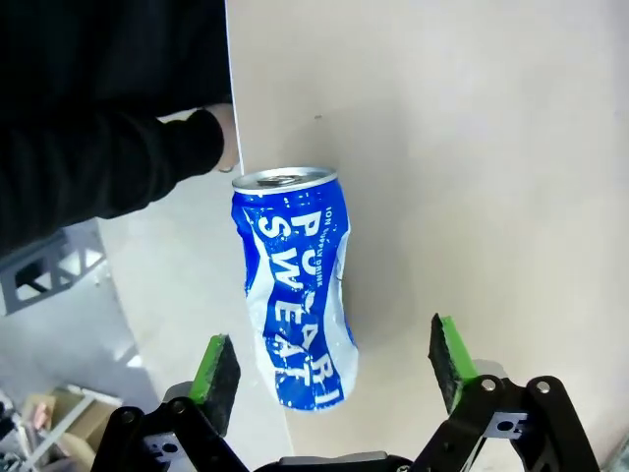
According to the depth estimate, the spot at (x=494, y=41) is 5.9 inches from the camera.
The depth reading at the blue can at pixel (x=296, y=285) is 6.5 inches.
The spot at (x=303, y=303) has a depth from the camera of 6.6 inches.
